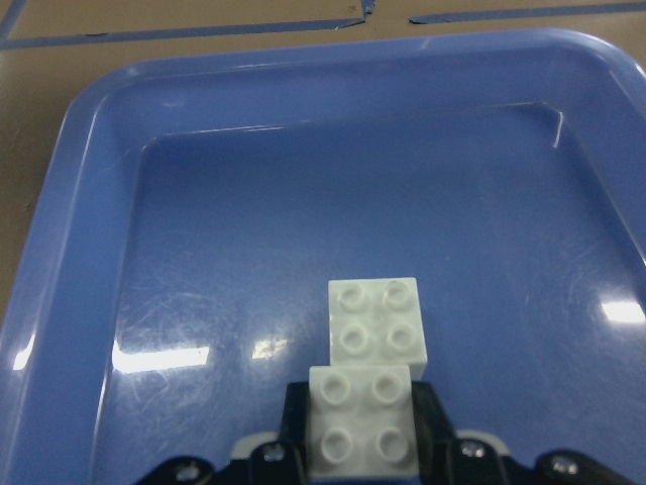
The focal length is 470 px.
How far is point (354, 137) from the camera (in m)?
0.24
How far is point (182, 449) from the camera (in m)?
0.16
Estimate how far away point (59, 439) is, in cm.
15.0
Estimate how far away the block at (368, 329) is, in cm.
15.8
